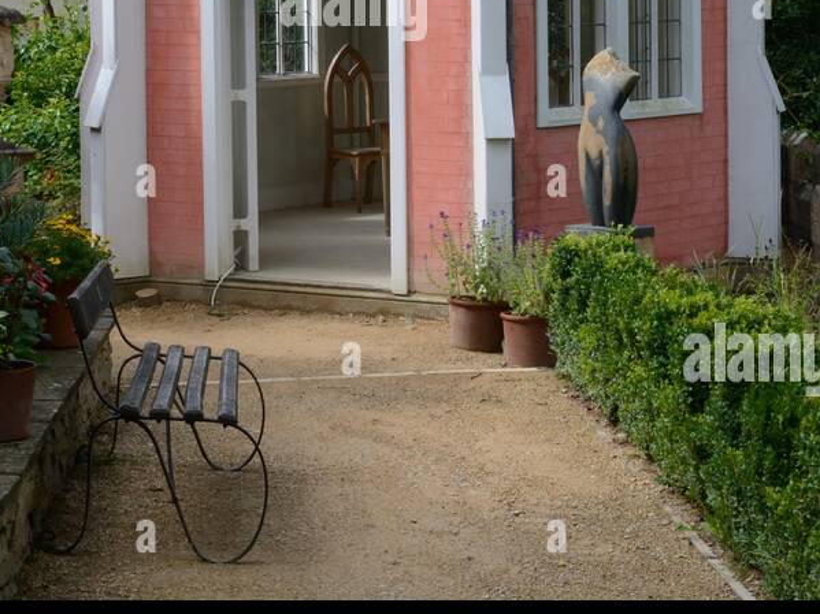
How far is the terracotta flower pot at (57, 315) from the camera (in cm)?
918.0
